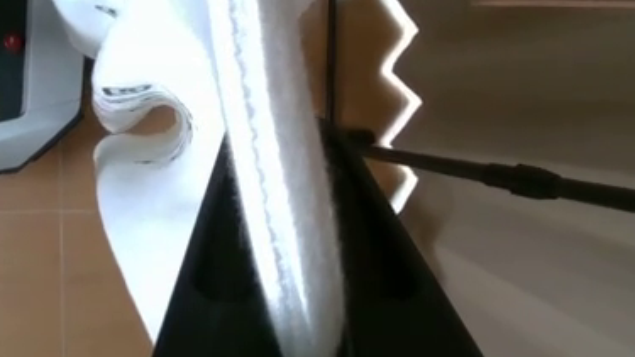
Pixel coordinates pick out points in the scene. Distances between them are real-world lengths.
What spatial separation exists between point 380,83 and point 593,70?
61.1 cm

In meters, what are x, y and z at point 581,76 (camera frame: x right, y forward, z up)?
(0.416, 0.913, 0.163)

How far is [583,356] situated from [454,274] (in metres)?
0.38

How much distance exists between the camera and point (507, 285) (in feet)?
3.67

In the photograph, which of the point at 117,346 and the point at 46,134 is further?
the point at 117,346

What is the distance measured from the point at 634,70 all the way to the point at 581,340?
435 mm

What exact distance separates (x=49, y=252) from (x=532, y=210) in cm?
102.0

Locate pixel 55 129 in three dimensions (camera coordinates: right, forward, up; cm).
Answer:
(-47.4, 92.6, 8.8)

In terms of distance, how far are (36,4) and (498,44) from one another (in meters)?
0.87

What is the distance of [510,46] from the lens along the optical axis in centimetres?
106.7

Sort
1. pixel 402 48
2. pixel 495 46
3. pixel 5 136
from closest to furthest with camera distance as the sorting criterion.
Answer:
1. pixel 5 136
2. pixel 495 46
3. pixel 402 48

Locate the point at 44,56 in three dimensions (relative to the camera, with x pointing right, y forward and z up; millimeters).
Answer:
(-483, 902, 216)

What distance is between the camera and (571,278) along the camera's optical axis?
3.146 ft

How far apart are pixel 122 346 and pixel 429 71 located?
39.51 inches

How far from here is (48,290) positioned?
3.961ft

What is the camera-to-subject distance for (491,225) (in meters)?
1.15

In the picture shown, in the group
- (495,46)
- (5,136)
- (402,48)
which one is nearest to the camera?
(5,136)

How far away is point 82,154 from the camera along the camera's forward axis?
1.18 metres

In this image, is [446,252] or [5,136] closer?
[5,136]

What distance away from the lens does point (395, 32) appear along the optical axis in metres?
1.43

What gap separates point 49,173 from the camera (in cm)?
116.5

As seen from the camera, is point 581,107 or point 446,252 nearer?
point 581,107

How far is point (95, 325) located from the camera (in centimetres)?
126.2
